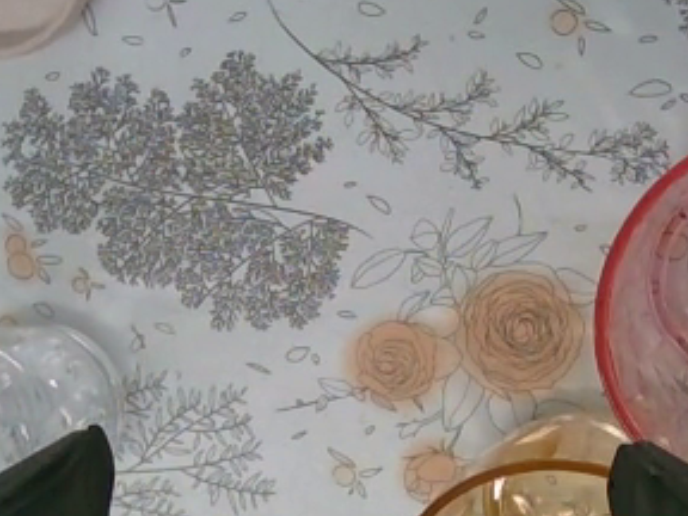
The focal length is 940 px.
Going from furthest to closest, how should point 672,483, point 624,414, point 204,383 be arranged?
point 204,383
point 624,414
point 672,483

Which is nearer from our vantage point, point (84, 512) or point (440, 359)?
point (84, 512)

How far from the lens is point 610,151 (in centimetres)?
27.8

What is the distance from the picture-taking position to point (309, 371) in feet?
1.027

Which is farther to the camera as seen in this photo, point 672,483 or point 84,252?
point 84,252

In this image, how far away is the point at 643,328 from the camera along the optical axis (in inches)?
10.16

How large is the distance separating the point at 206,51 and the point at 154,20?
0.021 metres

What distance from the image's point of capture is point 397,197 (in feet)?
0.979

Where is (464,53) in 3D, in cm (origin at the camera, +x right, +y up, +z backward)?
(3.6, 6.1, -28.8)

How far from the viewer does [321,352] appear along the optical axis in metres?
0.311

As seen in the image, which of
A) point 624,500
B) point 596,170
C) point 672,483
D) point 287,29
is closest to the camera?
point 672,483

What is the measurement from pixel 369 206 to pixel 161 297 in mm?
81

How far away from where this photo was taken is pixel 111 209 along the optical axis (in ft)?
1.078

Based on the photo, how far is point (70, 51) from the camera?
32.7 cm

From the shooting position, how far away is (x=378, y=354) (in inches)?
12.02

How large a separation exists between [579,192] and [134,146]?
5.82 inches

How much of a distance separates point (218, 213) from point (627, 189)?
131 millimetres

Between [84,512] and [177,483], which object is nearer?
[84,512]

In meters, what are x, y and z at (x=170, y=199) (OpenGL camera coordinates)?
(-0.058, 0.019, -0.322)

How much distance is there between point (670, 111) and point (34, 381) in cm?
23.6

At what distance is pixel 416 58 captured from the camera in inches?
11.51

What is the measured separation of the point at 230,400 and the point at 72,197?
3.53 inches

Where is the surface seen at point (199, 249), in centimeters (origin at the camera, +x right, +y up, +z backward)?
(-4.9, 0.2, -32.0)
